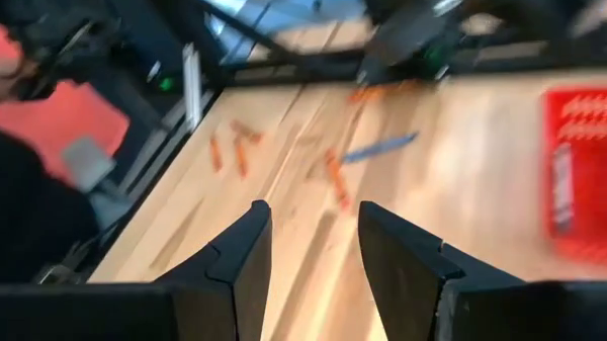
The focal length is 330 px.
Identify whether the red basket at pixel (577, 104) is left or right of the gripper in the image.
Should be right.
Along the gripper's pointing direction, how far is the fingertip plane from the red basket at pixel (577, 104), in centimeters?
Still 19.1 centimeters.
